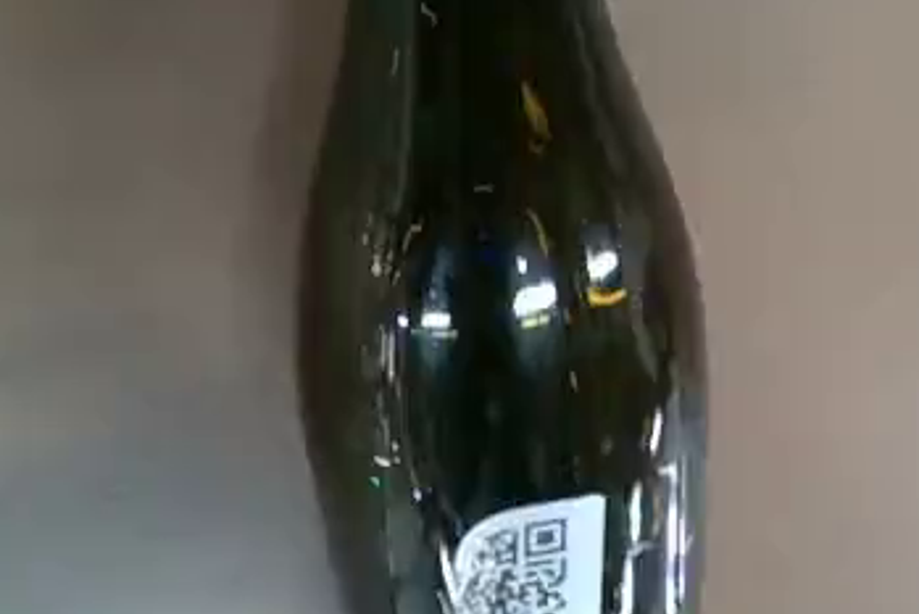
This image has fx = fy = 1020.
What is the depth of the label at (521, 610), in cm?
19.7
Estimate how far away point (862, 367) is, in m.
0.307
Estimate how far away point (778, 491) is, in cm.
32.2
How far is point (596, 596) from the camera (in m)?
0.195
